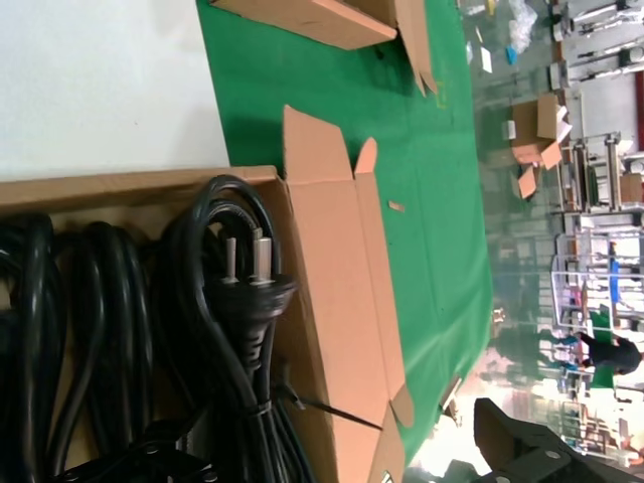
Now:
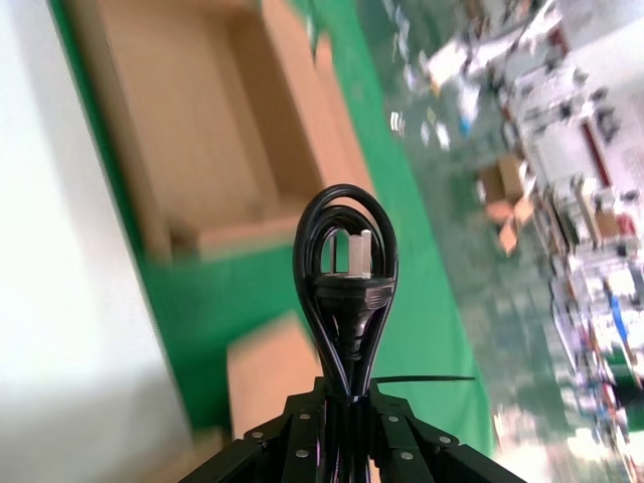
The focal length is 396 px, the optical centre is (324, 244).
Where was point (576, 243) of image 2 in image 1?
[593, 203]
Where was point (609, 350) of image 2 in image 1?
[596, 312]
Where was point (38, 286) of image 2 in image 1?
out of view
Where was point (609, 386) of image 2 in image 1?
[585, 345]
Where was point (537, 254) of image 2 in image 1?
[552, 208]
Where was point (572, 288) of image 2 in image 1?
[576, 248]
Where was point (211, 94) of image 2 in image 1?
out of view
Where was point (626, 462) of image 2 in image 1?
[581, 411]
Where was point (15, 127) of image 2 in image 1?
out of view
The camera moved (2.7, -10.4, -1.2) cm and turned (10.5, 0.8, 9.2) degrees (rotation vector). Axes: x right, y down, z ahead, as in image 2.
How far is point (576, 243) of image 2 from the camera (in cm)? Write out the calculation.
Match in image 1: (593, 203)
Lens distortion: small
Without the rotation = (593, 203) rotated by (-10.5, -0.8, -9.2) degrees = (578, 234)
Parallax in y = 234 - 243 = -9 px, too small to triangulate
Depth: about 490.2 cm
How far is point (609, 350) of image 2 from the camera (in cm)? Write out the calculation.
Match in image 1: (596, 312)
Lens distortion: small
Without the rotation = (596, 312) rotated by (-10.5, -0.8, -9.2) degrees = (612, 342)
Parallax in y = 342 - 350 = -8 px, too small to triangulate
Depth: about 484.7 cm
